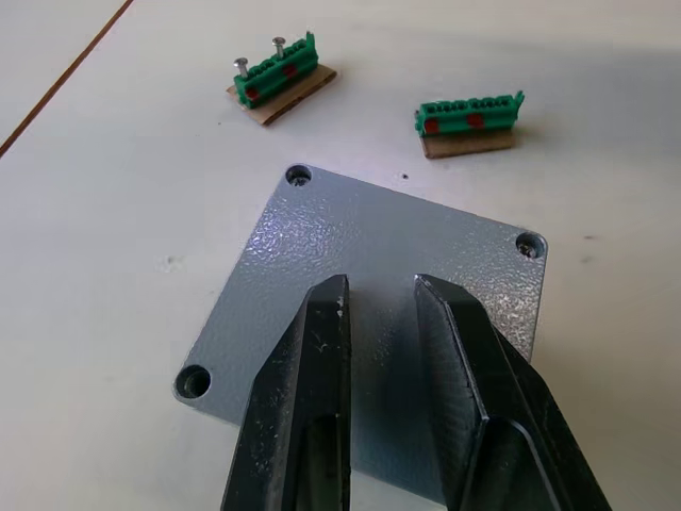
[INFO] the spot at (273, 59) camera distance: 0.21 metres
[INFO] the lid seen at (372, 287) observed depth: 0.11 metres
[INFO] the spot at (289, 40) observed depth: 0.24 metres
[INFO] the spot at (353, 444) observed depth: 0.09 metres
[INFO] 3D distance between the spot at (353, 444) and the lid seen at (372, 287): 0.04 metres
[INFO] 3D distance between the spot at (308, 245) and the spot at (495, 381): 0.06 metres
